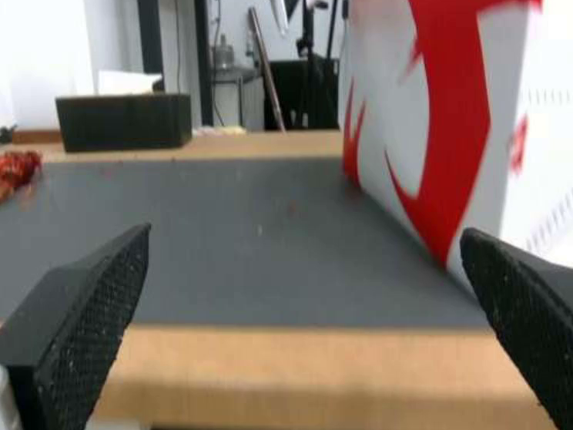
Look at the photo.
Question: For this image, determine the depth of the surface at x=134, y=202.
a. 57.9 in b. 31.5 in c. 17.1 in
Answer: c.

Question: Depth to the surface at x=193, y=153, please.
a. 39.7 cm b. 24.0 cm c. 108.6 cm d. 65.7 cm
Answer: d.

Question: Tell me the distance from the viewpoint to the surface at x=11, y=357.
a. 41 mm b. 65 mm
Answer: b.

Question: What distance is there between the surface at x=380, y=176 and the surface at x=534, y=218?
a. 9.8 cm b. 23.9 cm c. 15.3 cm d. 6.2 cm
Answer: c.

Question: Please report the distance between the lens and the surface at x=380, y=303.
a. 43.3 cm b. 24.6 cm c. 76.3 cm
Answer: b.

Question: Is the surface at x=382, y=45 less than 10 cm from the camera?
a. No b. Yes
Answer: a.

